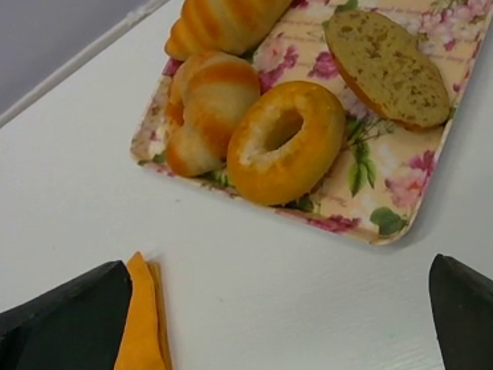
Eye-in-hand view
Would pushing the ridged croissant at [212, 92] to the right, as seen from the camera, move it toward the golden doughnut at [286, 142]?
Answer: yes
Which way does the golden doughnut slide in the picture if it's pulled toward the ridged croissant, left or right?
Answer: left
